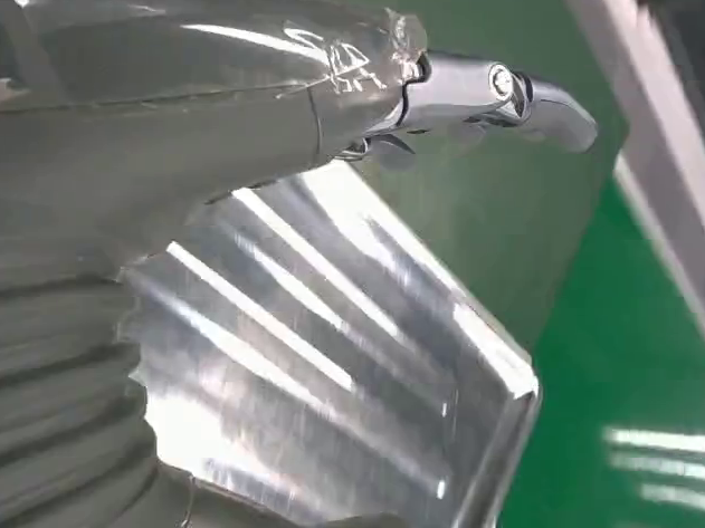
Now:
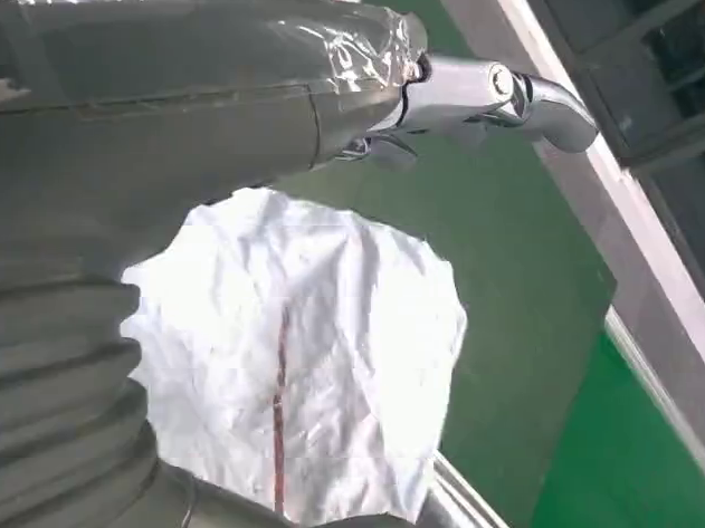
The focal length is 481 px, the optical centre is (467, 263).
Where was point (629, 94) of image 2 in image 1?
out of view
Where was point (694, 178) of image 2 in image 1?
out of view
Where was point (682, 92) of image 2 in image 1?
out of view
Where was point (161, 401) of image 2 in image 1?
hidden
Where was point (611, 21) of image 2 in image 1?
out of view
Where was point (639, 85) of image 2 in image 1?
out of view
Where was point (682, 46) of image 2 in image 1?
out of view
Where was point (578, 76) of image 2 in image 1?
out of view
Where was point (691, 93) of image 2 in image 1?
out of view
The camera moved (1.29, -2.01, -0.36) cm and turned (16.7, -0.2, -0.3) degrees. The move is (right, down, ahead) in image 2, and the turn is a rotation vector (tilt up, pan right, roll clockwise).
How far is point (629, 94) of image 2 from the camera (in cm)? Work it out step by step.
Match in image 1: out of view, so can't triangulate
Estimated depth ≈ 243.3 cm
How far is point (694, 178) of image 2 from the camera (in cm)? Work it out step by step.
Match in image 1: out of view, so can't triangulate
Estimated depth ≈ 251.6 cm
